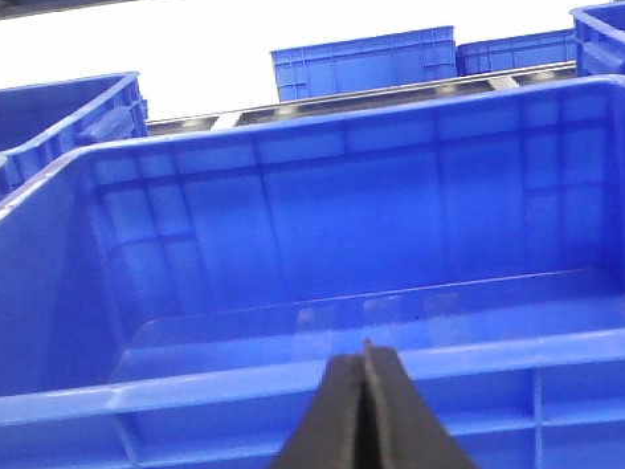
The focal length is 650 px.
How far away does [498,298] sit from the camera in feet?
1.710

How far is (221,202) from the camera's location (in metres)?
0.526

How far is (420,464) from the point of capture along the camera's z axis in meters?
0.077

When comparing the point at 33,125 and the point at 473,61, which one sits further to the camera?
the point at 473,61

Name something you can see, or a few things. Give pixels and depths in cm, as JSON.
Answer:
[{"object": "box", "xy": [461, 407], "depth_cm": 21.5}]

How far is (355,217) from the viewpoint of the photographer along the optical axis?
0.525m

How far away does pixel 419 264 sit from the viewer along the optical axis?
1.772 feet

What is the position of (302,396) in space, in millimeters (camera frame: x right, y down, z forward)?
(-3, 53, 216)

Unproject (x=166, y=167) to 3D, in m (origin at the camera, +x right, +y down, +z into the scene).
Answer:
(-0.114, -0.052, 0.517)

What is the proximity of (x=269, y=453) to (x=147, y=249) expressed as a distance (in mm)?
351

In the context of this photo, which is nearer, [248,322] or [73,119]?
[248,322]

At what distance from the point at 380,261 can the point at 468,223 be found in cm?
7.9

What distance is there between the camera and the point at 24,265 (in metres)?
0.419

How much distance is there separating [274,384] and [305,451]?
13.4 cm

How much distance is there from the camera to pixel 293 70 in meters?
1.557

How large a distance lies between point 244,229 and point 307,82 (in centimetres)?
108.7

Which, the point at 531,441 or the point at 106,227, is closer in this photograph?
the point at 531,441

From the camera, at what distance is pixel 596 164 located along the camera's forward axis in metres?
0.495
